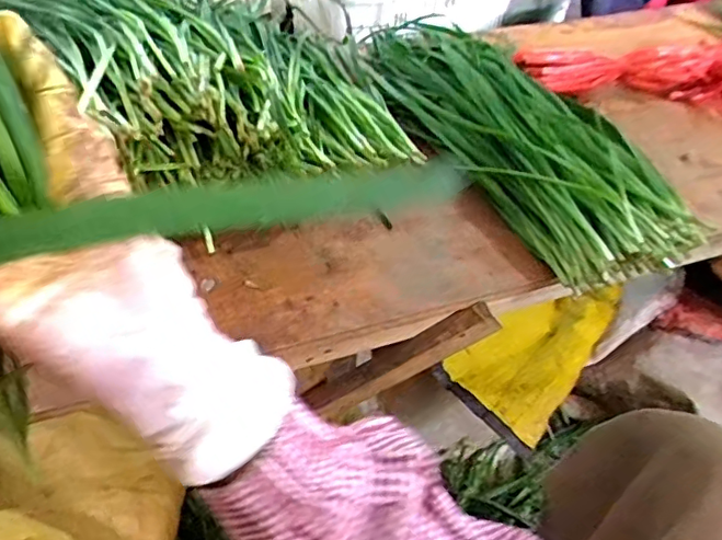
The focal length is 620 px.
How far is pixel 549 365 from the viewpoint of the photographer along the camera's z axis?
2.640 feet

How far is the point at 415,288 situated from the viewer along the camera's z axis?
1.798ft

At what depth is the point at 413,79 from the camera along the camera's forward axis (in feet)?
2.32

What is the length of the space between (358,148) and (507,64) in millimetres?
223

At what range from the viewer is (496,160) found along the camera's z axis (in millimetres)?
599

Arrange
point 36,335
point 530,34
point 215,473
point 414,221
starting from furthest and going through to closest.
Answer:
point 530,34 → point 414,221 → point 215,473 → point 36,335

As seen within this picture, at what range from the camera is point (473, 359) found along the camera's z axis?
2.600 ft

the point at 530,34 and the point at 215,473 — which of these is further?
the point at 530,34

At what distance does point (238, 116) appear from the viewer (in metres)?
0.52

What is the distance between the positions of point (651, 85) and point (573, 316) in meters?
0.33

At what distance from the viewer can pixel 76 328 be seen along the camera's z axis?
208 mm

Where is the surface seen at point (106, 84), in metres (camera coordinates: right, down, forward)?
(-0.201, -0.147, 0.492)

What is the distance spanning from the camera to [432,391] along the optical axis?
2.749 ft

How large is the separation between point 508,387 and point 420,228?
0.29 m

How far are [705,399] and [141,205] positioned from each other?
89.8 centimetres

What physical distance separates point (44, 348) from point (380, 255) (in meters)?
0.39

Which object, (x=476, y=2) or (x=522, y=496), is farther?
(x=476, y=2)

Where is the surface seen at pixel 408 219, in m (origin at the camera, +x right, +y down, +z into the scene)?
(0.045, -0.049, 0.602)

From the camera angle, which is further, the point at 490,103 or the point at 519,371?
the point at 519,371

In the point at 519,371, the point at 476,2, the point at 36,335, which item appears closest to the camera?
the point at 36,335

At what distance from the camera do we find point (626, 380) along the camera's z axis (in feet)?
2.89

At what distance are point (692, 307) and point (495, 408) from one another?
0.36 m

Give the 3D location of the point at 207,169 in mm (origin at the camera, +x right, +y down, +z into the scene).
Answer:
(-130, -86, 528)
